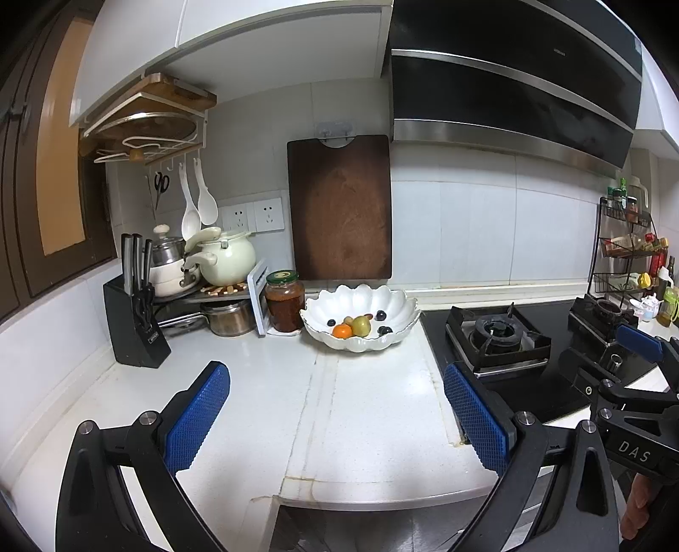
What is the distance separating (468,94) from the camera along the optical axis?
409 millimetres

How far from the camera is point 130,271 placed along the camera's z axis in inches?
16.75

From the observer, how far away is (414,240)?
0.698m

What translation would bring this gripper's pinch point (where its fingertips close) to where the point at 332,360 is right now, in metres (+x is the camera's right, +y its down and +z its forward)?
(-0.006, 0.121, 0.413)

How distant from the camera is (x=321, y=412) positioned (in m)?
0.408

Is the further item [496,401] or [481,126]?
[481,126]

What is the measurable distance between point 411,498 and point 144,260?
665mm

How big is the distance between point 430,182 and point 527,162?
34.5cm

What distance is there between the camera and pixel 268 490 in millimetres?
265

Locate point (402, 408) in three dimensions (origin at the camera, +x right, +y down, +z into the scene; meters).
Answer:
(0.112, 0.202, 0.396)

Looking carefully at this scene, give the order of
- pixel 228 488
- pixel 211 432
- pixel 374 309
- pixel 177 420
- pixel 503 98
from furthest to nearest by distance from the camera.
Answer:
pixel 374 309
pixel 503 98
pixel 211 432
pixel 228 488
pixel 177 420

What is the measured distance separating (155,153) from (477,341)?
0.939 m

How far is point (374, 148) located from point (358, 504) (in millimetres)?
718

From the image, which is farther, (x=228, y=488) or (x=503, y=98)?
(x=503, y=98)

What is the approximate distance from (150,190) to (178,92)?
0.361 m

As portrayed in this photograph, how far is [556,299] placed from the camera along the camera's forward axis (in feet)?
2.191

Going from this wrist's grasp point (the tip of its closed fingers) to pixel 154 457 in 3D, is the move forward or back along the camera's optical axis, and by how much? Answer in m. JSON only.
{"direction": "back", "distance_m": 0.083}

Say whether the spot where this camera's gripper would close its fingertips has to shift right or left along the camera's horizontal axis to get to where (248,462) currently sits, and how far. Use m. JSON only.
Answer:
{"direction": "left", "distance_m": 0.129}

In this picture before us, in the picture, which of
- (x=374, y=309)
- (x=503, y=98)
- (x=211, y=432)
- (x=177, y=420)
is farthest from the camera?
(x=374, y=309)

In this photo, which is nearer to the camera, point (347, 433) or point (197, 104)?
point (347, 433)

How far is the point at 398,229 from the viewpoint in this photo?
0.691 m

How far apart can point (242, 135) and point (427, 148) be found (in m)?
0.514

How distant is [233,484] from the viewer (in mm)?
267

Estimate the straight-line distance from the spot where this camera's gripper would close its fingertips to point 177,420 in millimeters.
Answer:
83

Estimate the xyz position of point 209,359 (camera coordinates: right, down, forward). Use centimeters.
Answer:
(-30.4, 17.4, 56.1)

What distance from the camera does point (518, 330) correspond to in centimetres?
47.2

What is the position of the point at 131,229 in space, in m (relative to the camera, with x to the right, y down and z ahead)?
(-0.633, -0.180, 0.614)
